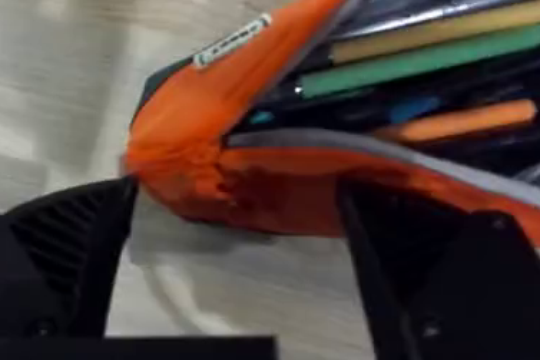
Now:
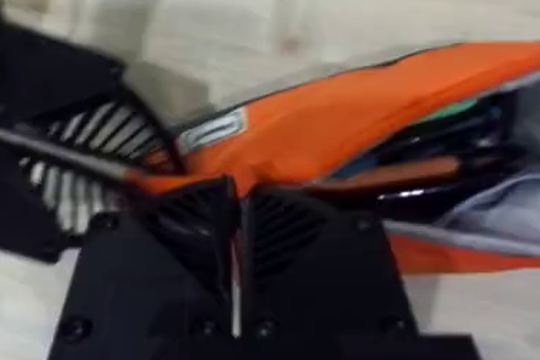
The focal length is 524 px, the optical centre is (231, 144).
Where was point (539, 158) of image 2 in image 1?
out of view
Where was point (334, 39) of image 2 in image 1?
out of view
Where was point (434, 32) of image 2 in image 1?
out of view
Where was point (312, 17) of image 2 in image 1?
out of view
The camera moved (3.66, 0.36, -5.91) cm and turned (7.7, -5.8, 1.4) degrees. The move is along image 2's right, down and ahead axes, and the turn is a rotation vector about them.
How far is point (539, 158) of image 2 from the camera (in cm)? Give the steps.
Match in image 1: out of view, so can't triangulate
Depth ~ 25.3 cm
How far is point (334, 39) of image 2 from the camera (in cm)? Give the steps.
Match in image 1: out of view, so can't triangulate
Depth ~ 31.4 cm
